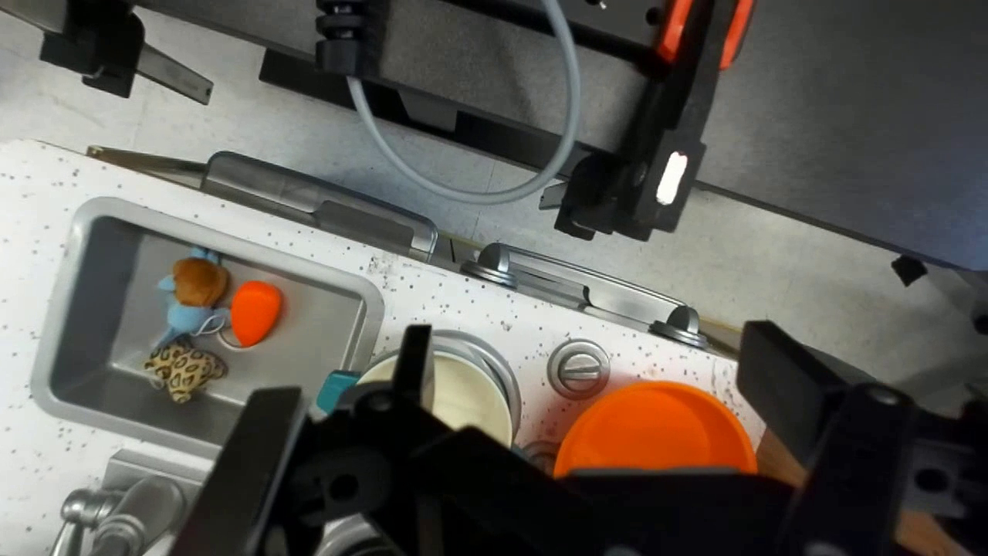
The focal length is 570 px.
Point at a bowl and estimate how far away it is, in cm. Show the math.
Location: (656, 425)
Edge pixels: (570, 429), (742, 426)
Span in the image = √((742 − 570)² + (429 − 426)²) = 172 px
Real span ≈ 13.1 cm
Depth = focal length × real span ÷ span in the image = 570 × 13.1 ÷ 172 = 43.4 cm
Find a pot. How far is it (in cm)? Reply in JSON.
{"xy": [472, 389], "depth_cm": 42.9}
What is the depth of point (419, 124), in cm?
95.8
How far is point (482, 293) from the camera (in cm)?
46.5
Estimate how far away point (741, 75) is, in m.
0.23
